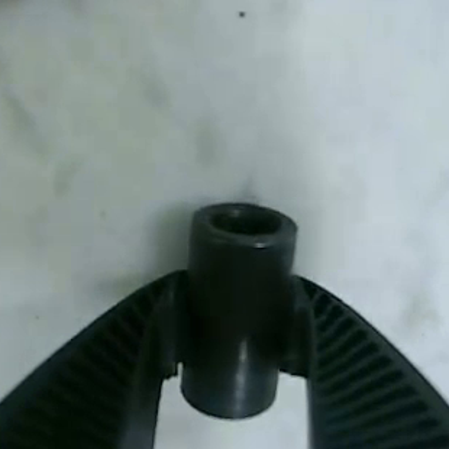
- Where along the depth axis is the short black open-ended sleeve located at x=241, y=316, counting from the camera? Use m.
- I'd say 0.110 metres.
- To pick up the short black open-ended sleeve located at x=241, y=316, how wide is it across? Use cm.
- Looks like 1.8 centimetres.
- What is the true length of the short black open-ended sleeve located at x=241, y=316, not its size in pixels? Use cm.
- Probably 3.8 centimetres.
